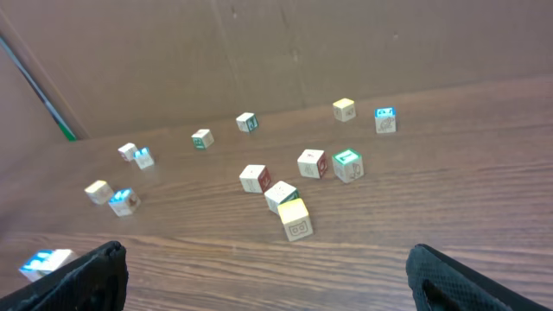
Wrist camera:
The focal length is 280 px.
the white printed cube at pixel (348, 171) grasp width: 1.6 inches
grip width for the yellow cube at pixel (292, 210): 1.1 inches
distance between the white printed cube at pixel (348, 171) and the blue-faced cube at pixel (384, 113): 5.4 inches
